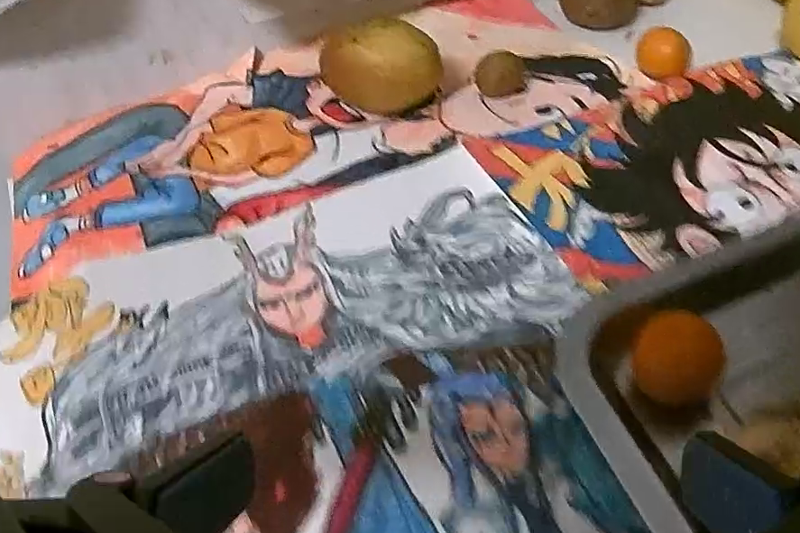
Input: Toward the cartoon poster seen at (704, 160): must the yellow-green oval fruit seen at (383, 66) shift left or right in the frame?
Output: right
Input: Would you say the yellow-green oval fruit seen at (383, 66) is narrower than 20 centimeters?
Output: Yep.
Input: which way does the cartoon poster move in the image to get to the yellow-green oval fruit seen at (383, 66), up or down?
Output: up
